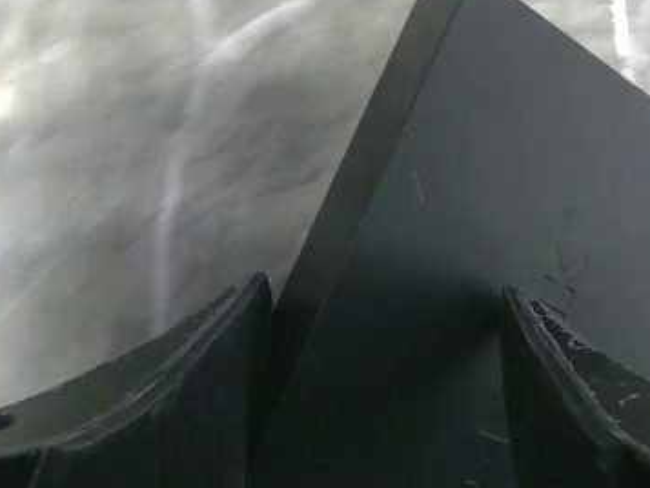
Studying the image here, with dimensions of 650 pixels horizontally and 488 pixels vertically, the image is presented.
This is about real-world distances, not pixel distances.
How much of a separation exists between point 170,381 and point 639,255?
10.9 centimetres

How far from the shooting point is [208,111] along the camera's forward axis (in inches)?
5.87

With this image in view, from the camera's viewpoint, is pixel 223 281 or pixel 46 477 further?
pixel 223 281

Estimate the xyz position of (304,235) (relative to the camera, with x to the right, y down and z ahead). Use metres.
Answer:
(-0.004, -0.002, 0.159)

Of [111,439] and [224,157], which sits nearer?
[111,439]

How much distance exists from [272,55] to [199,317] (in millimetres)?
60

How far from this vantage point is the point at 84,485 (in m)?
0.073

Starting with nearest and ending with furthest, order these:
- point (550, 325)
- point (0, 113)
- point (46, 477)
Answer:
1. point (46, 477)
2. point (550, 325)
3. point (0, 113)

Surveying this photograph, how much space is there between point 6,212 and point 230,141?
4.4 cm

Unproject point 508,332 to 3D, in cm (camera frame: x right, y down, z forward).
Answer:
(3.5, 1.7, 13.5)

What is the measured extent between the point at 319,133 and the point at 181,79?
0.102 ft

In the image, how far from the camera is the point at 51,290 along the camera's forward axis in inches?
5.67

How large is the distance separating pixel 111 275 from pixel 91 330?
0.011 metres

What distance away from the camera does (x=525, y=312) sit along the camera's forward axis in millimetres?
124

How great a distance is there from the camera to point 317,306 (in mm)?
135

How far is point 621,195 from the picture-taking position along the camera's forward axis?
152 millimetres

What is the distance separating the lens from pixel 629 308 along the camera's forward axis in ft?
0.511

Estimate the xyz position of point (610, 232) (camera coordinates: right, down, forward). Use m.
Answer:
(0.063, -0.003, 0.152)

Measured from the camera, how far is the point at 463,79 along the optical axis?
13.7 cm

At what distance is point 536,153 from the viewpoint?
14.4 cm

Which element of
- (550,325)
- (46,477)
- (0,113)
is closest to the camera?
(46,477)

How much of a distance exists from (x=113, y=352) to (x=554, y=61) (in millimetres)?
108

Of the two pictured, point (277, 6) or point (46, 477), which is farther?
point (277, 6)
